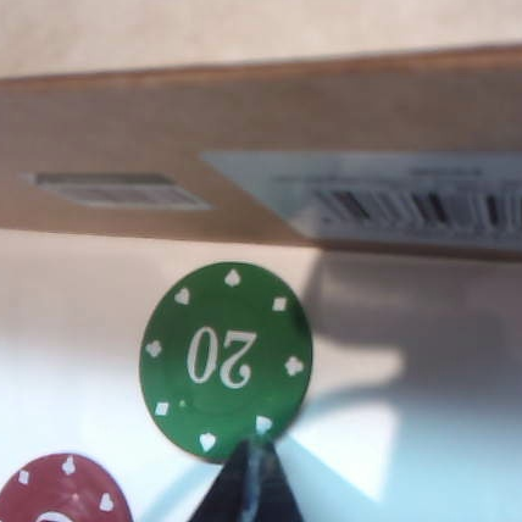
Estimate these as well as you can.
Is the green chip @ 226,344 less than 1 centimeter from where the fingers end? No
